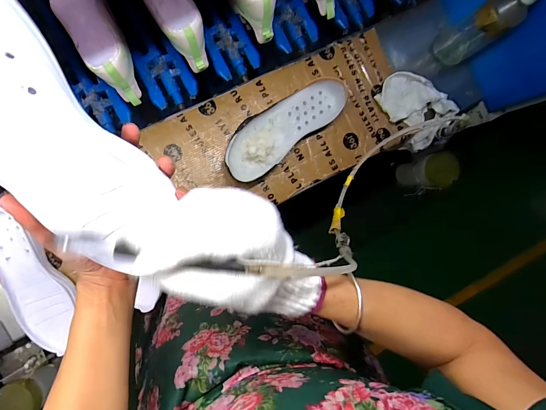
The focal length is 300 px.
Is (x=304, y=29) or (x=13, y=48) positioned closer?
(x=13, y=48)

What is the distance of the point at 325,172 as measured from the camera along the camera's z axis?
61.2 cm

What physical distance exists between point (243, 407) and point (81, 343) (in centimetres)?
16.7

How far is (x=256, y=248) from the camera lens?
202 millimetres

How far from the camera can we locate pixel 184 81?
579 millimetres

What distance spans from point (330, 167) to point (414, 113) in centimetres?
19.9

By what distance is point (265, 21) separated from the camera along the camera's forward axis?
0.543 metres

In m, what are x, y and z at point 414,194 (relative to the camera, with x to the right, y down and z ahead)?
(0.361, -0.026, 0.816)

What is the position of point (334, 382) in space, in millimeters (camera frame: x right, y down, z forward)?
(46, 137, 235)

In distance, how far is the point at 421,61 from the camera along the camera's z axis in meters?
0.650

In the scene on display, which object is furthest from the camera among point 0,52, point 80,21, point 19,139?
point 80,21

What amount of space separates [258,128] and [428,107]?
351 mm

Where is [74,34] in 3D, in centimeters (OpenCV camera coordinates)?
(-32.2, -27.6, 47.4)

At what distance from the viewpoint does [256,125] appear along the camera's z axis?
1.841 ft

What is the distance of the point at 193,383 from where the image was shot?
0.319m

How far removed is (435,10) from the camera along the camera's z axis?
639 millimetres

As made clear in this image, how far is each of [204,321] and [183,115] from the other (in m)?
0.364

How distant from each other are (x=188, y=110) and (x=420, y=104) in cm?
44.4

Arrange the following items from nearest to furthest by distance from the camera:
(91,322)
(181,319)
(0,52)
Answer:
(0,52) → (91,322) → (181,319)

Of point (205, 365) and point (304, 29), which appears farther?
point (304, 29)

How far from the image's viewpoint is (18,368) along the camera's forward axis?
0.524 m

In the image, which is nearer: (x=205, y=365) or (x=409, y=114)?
(x=205, y=365)

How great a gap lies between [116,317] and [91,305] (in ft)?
0.088
